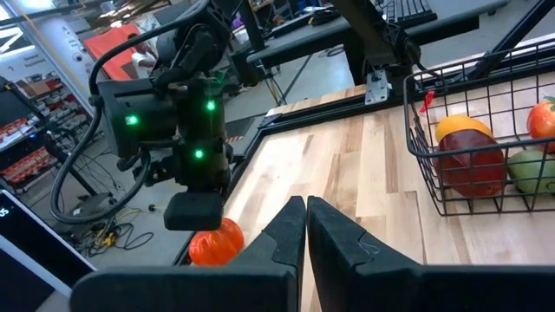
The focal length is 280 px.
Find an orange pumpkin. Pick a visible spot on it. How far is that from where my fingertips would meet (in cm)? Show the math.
Where the fingertips would meet: at (305, 207), depth ≈ 11.0 cm
Orange pumpkin: at (217, 245), depth ≈ 38.3 cm
Forward = object depth - fingertip depth = 38.3 - 11.0 = 27.3 cm
Right of the fingertips ≈ -9.6 cm
Down from the fingertips ≈ 10.0 cm
Distance = sqrt(forward^2 + right^2 + down^2) = sqrt(27.3^2 + (-9.6)^2 + 10.0^2) = 30.6 cm
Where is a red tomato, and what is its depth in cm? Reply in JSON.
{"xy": [540, 125], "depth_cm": 35.6}
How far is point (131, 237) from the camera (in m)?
2.33
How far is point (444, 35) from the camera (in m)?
0.82
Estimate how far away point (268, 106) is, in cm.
361.1
